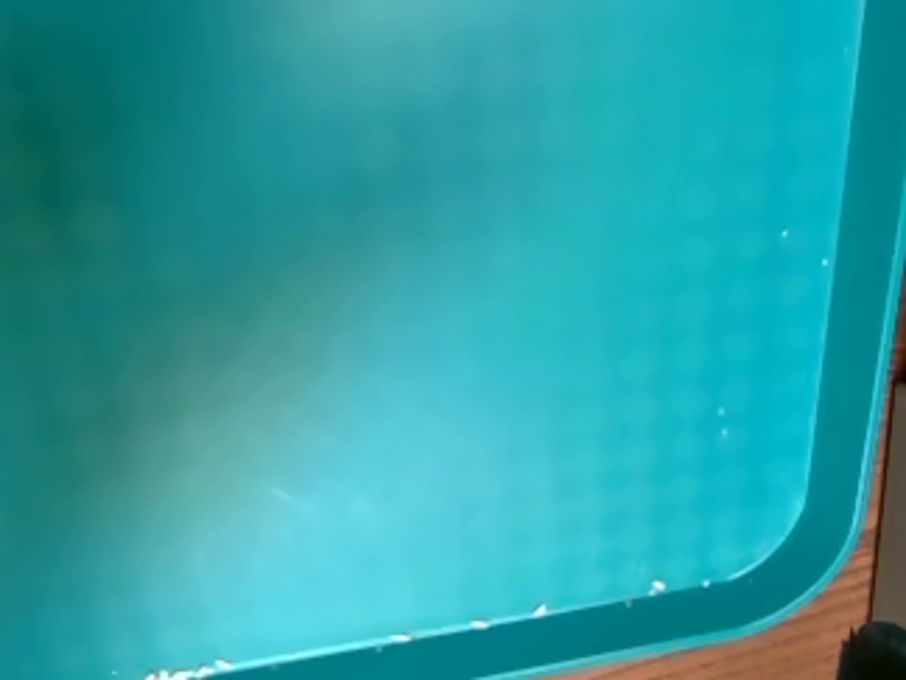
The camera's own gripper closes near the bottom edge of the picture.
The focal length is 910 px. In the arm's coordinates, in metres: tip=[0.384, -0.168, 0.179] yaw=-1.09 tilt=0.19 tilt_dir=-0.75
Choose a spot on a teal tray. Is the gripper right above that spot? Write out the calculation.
Teal tray: pixel (348, 250)
Where the gripper would land: (292, 213)
Error right in the image ≈ 0.016 m
Error up in the image ≈ -0.012 m
Image right, in the arm's axes = (cos(yaw), sin(yaw)) = (cos(-1.09), sin(-1.09)) = (0.462, -0.887)
Image up, in the arm's axes = (-sin(yaw), cos(yaw)) = (0.887, 0.462)
Move = error right × image right + error up × image up = 0.016 × (0.462, -0.887) + (-0.012) × (0.887, 0.462) = (-0.003, -0.020) m
New position = tip + move = (0.384, -0.168) + (-0.003, -0.020) = (0.381, -0.188) m
Length of the move = √((-0.003)² + (-0.020)²) = 0.02022 m
Lined up (within 0.02 m)? 0.02022 ≥ 0.02, so no
